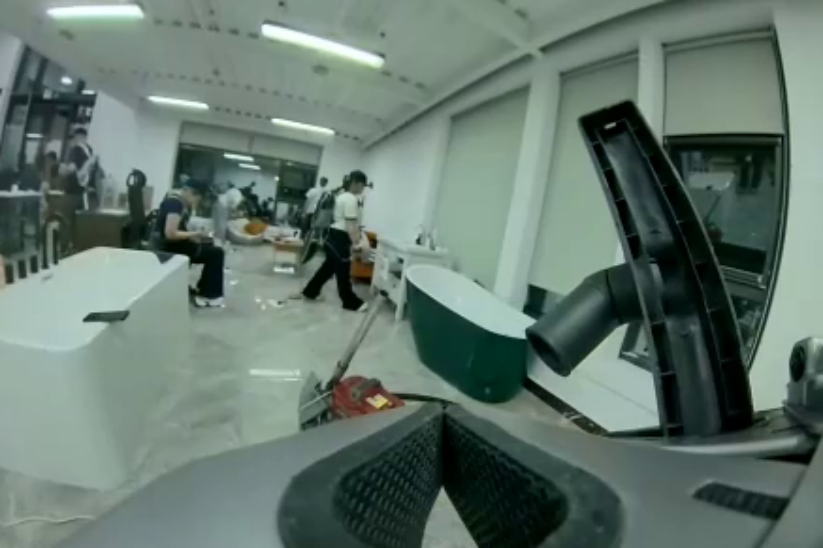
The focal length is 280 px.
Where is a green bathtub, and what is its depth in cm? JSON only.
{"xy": [469, 338], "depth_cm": 173.3}
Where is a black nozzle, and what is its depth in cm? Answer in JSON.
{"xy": [605, 300], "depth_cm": 14.9}
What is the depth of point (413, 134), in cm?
428.4
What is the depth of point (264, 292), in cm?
289.5
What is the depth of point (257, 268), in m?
3.754
